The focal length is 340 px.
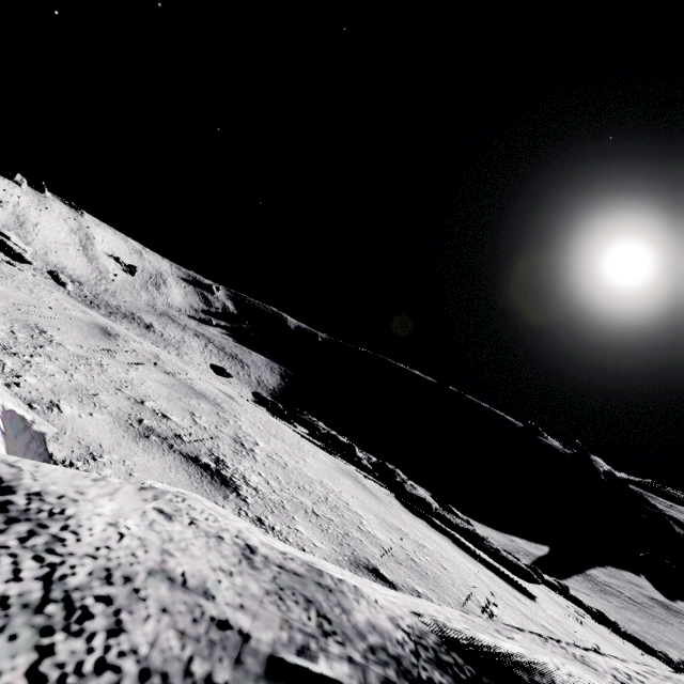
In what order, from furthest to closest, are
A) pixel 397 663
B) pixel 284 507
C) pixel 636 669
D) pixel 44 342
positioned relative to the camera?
pixel 44 342 → pixel 284 507 → pixel 636 669 → pixel 397 663

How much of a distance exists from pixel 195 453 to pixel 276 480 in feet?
2.54

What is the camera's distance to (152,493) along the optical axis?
4.80ft

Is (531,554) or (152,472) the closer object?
(152,472)

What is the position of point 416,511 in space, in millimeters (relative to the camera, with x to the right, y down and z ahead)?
(1248, 2846, 5746)

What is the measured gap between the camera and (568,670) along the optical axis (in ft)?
4.62

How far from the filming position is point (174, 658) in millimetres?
914

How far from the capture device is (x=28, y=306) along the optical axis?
387cm

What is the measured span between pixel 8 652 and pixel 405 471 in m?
68.3

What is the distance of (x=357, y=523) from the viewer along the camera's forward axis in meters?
3.12

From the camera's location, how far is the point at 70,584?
3.12ft

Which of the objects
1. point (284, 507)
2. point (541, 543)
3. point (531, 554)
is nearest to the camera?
point (284, 507)

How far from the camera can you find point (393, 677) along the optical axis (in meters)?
1.14

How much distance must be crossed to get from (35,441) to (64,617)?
3.71ft

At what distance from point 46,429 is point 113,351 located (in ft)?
8.40

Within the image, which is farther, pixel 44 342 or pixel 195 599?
pixel 44 342

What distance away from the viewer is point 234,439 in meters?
3.44

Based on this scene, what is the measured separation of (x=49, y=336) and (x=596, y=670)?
4614 millimetres

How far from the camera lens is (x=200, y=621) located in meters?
1.03

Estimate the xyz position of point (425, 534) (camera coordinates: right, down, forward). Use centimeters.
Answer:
(104, 239, 423)

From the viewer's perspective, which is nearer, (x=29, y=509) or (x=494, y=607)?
(x=29, y=509)

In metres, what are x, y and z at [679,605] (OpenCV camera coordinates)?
(45.14, 35.27, 45.78)

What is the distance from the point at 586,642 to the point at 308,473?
3.59 meters
